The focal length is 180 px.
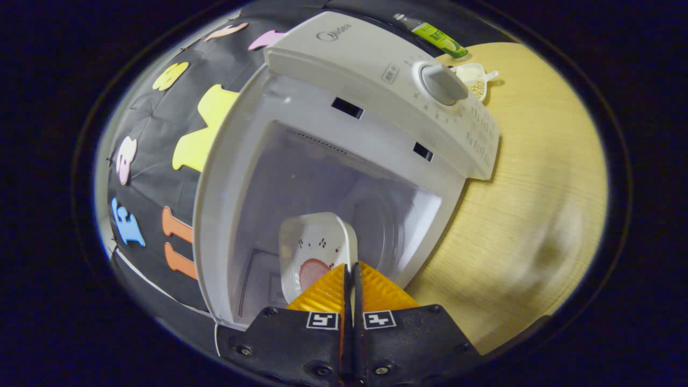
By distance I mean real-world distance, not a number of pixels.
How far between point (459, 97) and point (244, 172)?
17.2 cm

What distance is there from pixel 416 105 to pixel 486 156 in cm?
10.7

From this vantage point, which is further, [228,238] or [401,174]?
[401,174]

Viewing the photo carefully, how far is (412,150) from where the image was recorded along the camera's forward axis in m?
0.140

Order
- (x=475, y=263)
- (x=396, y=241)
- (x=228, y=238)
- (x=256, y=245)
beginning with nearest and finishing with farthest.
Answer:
(x=228, y=238), (x=475, y=263), (x=396, y=241), (x=256, y=245)

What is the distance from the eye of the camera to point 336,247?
157mm

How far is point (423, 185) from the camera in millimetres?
158

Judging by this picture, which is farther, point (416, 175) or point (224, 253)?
point (416, 175)

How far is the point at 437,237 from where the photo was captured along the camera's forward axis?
0.601ft

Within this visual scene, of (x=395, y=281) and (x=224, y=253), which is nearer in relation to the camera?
(x=224, y=253)

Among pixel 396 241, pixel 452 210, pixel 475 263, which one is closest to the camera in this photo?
pixel 475 263

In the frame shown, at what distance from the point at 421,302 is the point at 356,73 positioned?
0.276 m

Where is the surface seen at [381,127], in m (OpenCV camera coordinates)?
(0.028, -0.065, 0.125)

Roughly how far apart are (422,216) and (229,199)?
7.52 inches

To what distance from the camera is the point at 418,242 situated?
0.178 metres

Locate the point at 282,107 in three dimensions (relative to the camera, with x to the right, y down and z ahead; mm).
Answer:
(-43, -68, 93)

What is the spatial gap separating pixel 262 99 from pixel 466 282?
0.269 meters

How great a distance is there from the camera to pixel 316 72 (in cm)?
8.1

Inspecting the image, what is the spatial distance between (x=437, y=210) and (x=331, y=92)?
166mm

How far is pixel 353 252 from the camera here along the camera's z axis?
14.4cm

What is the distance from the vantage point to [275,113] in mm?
93

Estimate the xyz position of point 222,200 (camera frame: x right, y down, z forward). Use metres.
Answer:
(-0.081, 0.002, 0.091)

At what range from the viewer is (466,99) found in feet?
0.332
